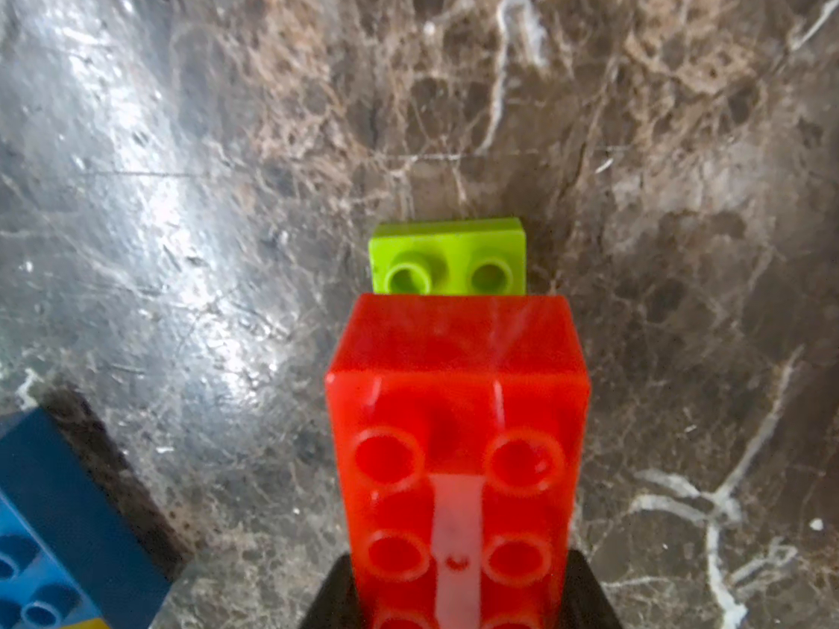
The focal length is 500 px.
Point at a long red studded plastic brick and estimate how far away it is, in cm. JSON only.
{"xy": [459, 387], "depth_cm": 6.2}
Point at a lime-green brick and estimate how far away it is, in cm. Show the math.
Position in the image: (435, 256)
Endpoints: (370, 256), (525, 256)
Size in pixels = 525 − 370 = 155 px
True size ≈ 3.2 cm
Depth = focal length × true size / size in pixels = 500 × 3.2 / 155 = 10.3 cm
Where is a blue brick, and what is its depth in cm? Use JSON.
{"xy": [17, 539], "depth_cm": 11.7}
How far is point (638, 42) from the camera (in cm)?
9.7
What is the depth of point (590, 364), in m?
0.123
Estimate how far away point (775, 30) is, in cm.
9.6
